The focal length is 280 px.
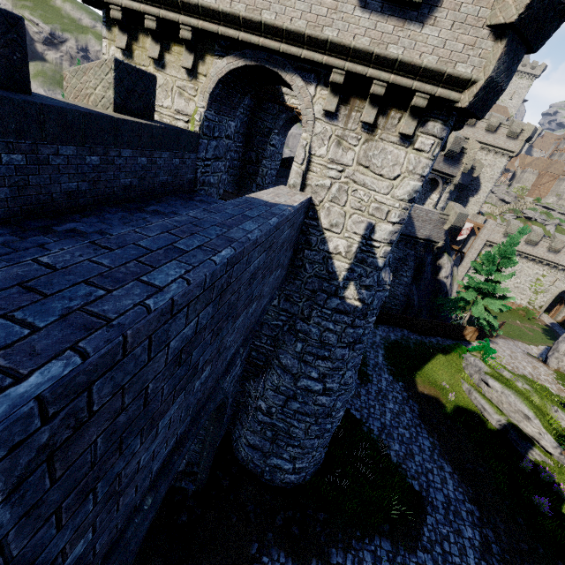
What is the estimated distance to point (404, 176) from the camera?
7438 mm

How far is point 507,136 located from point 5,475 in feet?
182

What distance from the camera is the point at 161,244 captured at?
2600 mm

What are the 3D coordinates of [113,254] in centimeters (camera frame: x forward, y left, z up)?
(221, 133, 22)

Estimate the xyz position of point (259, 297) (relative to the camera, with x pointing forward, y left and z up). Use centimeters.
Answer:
(558, 44, -29)

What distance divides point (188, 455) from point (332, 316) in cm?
721

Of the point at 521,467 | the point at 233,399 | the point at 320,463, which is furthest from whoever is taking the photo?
the point at 521,467

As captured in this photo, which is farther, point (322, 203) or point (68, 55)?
point (68, 55)

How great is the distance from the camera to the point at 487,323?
24.6m

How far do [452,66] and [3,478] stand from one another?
8.70 meters

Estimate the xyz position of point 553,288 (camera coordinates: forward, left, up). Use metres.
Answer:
(40.94, -39.21, -0.83)

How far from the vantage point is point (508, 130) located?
39625 mm

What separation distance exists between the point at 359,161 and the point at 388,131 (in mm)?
950

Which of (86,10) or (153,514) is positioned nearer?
(153,514)

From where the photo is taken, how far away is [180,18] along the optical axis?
6.94 metres

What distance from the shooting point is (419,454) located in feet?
48.0

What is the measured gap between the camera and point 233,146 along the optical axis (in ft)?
46.6

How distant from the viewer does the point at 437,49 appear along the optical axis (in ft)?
19.7

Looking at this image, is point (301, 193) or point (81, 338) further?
point (301, 193)

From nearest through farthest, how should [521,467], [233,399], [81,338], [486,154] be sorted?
1. [81,338]
2. [233,399]
3. [521,467]
4. [486,154]

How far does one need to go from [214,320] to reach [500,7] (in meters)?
7.93

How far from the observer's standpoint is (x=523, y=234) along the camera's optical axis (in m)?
22.6

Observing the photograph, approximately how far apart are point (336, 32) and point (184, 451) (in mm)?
9314
